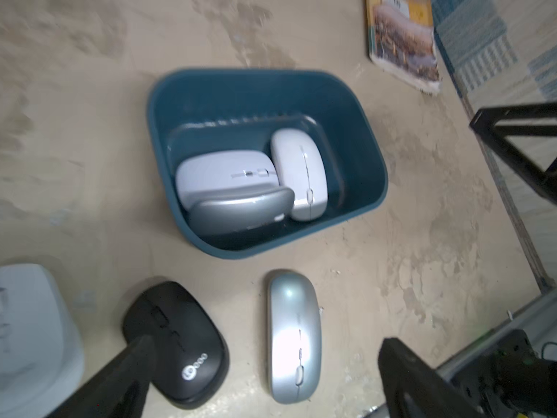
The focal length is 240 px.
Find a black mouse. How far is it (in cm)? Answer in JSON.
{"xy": [166, 314], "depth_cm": 19.5}
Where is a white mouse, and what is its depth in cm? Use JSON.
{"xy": [296, 159], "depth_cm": 27.6}
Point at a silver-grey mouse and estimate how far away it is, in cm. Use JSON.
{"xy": [294, 310], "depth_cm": 24.0}
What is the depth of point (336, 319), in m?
0.28
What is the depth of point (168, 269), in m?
0.22
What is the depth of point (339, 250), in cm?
30.3
